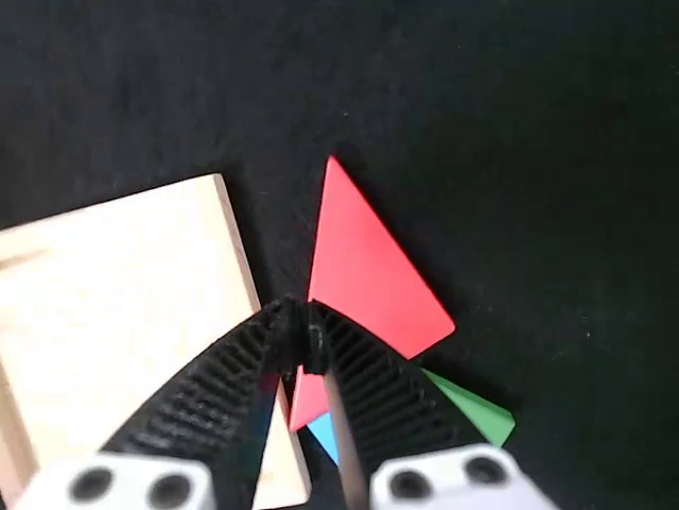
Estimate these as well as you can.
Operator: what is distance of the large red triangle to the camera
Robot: About 15.5 centimetres.
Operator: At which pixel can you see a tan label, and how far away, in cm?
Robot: I'd need a view that shows the tan label, and this one doesn't.
